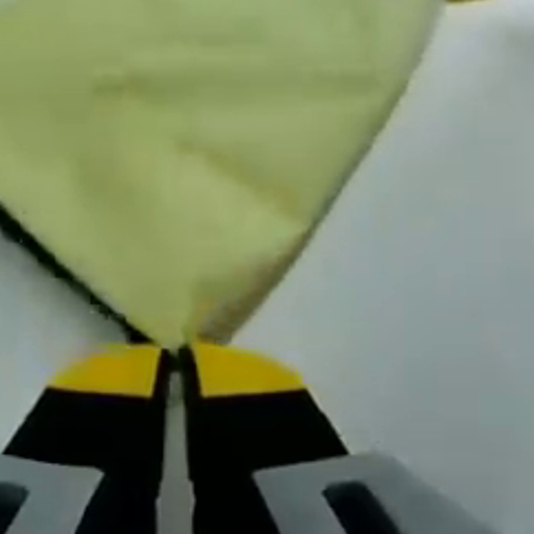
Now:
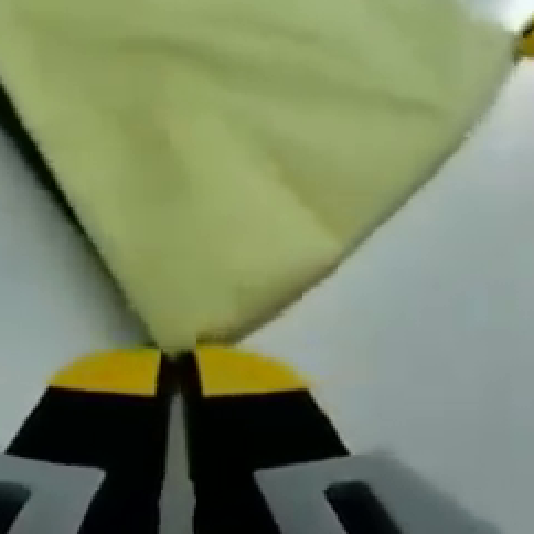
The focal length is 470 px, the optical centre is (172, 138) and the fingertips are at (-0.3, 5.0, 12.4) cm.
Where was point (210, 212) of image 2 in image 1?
[173, 227]
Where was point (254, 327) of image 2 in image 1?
[243, 318]
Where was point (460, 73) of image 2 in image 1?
[384, 31]
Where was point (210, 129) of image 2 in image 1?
[158, 147]
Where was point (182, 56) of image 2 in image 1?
[116, 82]
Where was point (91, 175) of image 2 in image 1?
[61, 224]
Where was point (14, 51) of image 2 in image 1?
out of view
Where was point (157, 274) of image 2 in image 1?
[139, 292]
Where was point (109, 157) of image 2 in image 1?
[72, 203]
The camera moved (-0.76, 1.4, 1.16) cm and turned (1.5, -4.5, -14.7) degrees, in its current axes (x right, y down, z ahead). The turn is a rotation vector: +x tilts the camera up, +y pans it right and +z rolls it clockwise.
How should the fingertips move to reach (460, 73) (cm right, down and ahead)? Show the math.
Match in image 1: (384, 31)
Lens distortion: too large to triangulate
Estimated depth ≈ 26.7 cm
Right of the camera ≈ 19.1 cm
Down from the camera ≈ -4.3 cm
Offset = (right, down, depth) - fingertips = (19.1, -4.3, 26.7) - (-0.3, 5.0, 12.4) = (19.4, -9.3, 14.3) cm
Between the fingers? no
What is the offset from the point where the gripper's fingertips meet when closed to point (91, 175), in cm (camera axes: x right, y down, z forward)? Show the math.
Match in image 1: (61, 224)
Lens distortion: small
Without the rotation = (61, 224) rotated by (-1.5, 4.5, 14.7) degrees = (79, 209)
Shift in y = 209 - 175 = 34 px
Pixels from centre = 209 - 138 = 71 px
Depth = (focal length × move down - pixels from centre × move ahead) / shift = (470 × 1.4 - 71 × 1.16) / 34 = (658 - 82.36) / 34 = 575.64 / 34 = 16.9 cm
Right of the camera = (x - centre x) × depth / focal length = (91 - 172) × 16.9 / 470 = -2.9 cm
Down from the camera = (y - centre y) × depth / focal length = (175 - 138) × 16.9 / 470 = 1.3 cm
Offset = (right, down, depth) - fingertips = (-2.9, 1.3, 16.9) - (-0.3, 5.0, 12.4) = (-2.6, -3.7, 4.5) cm
Between the fingers? no
